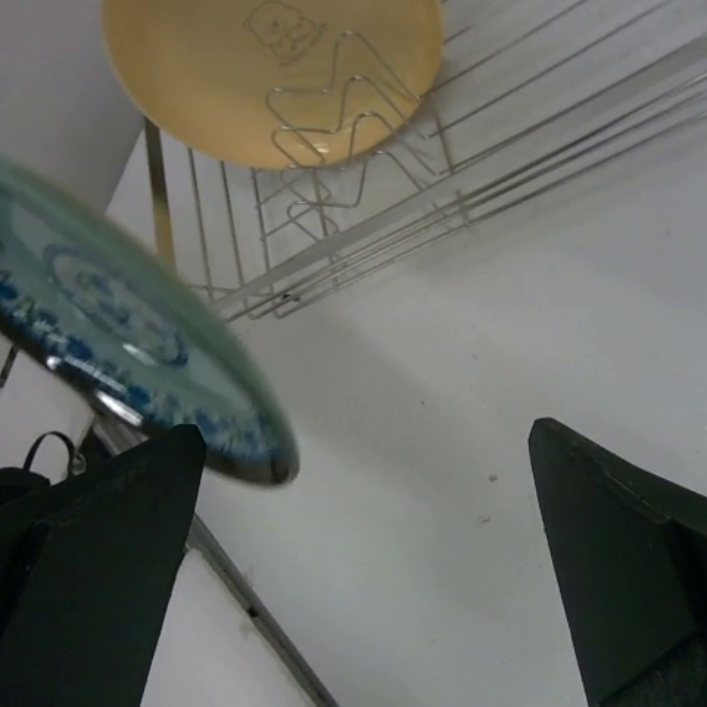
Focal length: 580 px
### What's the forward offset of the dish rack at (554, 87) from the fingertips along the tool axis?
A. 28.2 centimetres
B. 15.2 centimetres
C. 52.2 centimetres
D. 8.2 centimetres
A

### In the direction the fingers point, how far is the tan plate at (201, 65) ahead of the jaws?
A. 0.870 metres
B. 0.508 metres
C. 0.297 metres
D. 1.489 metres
C

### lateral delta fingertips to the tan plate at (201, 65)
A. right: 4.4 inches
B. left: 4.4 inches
B

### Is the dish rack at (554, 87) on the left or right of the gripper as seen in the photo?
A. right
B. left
A

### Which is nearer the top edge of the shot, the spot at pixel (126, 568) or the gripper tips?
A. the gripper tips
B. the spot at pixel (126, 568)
A

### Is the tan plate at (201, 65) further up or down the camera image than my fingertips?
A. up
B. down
A

